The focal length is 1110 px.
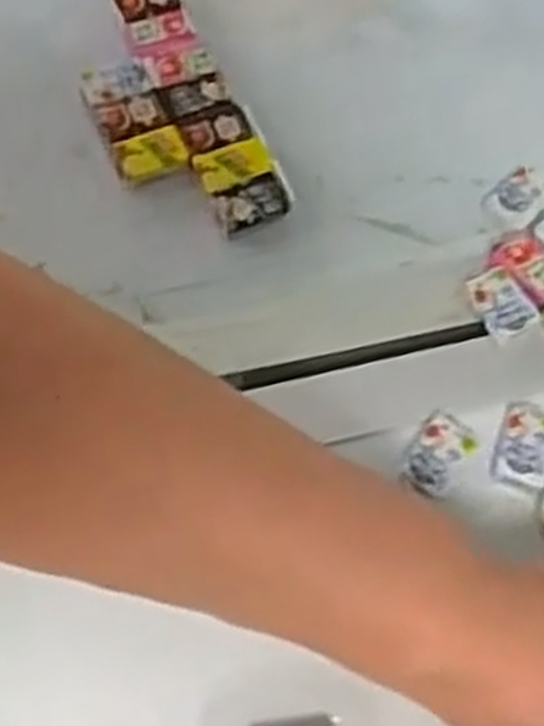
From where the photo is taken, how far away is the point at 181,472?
0.260 meters

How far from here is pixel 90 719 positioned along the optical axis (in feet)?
1.075

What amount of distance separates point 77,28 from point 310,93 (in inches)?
3.77

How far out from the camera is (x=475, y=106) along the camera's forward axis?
1.417ft

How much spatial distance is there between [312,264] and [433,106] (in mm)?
87

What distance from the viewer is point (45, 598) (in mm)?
340

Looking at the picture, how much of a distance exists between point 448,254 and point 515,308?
0.034 metres

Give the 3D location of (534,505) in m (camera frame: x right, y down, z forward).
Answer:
(0.084, 0.045, 0.359)

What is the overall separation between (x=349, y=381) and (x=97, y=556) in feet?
0.451

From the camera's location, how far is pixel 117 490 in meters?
0.258

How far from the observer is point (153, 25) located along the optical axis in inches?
16.66

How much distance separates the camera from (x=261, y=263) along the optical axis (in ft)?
1.305

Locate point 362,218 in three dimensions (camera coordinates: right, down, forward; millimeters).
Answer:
(33, -53, 406)

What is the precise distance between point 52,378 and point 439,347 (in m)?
0.179

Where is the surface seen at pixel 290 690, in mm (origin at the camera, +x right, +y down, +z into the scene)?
(5, 96, 331)

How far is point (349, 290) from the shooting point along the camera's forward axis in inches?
15.55

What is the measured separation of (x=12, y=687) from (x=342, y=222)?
0.639ft

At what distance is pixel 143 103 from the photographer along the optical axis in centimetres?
40.8
